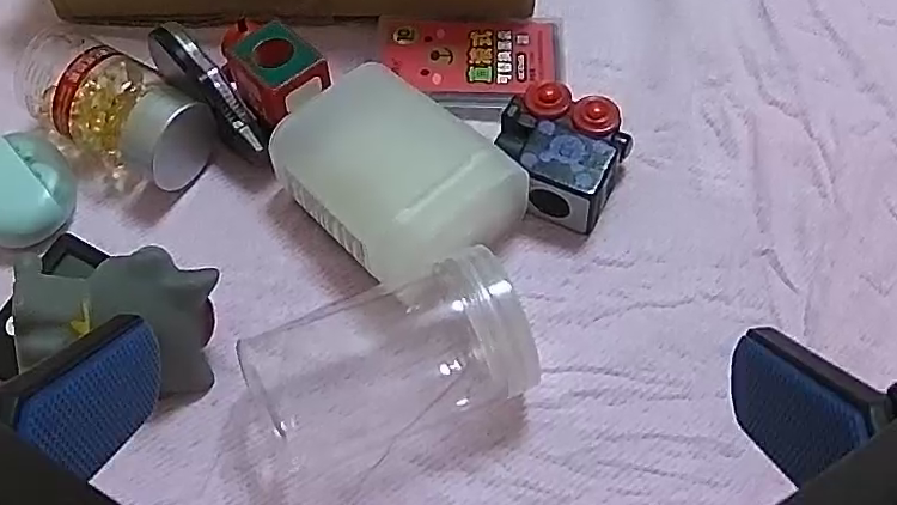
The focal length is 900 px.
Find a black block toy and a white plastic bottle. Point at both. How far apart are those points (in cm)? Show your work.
Black block toy: pixel (563, 159), depth ≈ 34.4 cm
White plastic bottle: pixel (402, 177), depth ≈ 32.5 cm
Difference in the image plane ≈ 6.2 cm
Depth difference = 34.4 - 32.5 = 1.9 cm
Total distance = √(difference in the image plane² + depth difference²) = √(6.2² + 1.9²) = 6.5 cm
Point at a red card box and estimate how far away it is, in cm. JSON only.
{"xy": [474, 52], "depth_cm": 40.8}
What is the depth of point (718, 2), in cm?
43.5
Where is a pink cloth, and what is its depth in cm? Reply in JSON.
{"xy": [779, 46], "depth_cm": 41.4}
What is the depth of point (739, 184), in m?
0.367
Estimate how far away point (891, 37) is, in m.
0.417
